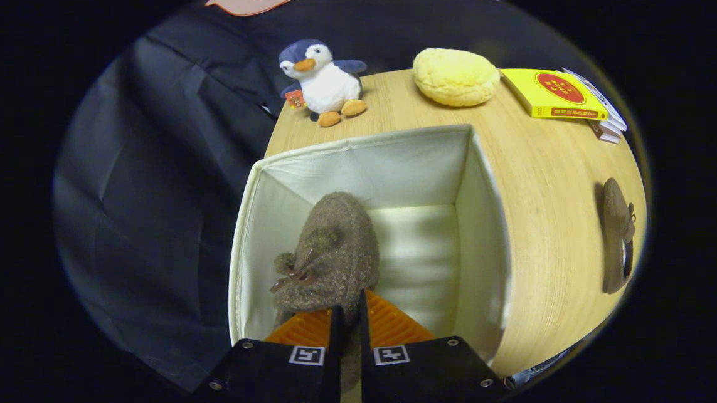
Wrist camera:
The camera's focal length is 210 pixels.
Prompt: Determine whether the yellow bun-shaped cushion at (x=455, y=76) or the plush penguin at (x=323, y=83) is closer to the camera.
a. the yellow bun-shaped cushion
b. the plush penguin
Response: a

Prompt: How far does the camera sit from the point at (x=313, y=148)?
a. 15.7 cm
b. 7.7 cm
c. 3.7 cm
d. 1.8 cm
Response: a

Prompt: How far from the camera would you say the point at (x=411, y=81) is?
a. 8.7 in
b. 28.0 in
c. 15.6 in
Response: c

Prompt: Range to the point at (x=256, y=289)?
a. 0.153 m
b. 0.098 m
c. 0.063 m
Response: a

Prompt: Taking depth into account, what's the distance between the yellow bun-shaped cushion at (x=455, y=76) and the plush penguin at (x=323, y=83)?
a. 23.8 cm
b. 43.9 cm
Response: a

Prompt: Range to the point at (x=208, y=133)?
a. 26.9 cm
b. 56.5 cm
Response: b

